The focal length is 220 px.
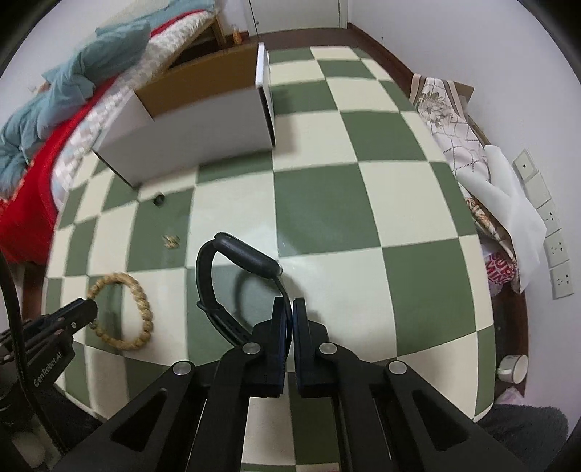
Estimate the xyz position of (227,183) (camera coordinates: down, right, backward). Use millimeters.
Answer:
(-57, -56, -194)

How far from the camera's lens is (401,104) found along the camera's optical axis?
21.5 cm

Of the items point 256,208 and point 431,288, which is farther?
point 256,208

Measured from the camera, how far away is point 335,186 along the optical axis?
7.11 inches

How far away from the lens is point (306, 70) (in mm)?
257

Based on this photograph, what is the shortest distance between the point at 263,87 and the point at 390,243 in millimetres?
157

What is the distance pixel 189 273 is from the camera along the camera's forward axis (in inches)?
6.63

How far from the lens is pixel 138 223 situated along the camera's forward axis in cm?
19.4

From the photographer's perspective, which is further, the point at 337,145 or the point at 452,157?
the point at 452,157

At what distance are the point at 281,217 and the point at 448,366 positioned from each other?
7.07 inches

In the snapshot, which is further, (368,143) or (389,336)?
(368,143)

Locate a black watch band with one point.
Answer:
(236, 254)

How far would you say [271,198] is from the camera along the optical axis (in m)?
0.18

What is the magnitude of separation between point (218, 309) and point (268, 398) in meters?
0.07

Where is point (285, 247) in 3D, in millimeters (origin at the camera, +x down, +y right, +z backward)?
(1, -3, -167)

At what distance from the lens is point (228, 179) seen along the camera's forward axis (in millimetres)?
196

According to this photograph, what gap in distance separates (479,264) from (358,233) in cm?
11.8

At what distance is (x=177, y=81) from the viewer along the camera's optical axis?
199 mm
